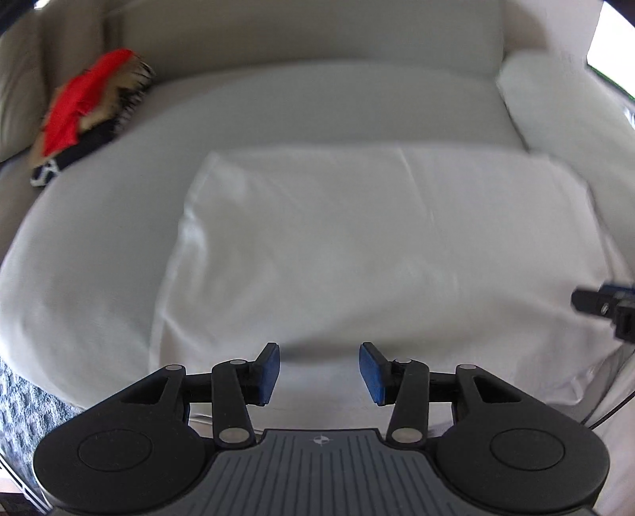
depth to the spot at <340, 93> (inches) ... 14.6
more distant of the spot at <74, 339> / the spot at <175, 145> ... spot at <175, 145>
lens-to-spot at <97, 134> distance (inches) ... 13.2
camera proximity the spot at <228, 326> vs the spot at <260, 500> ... spot at <260, 500>
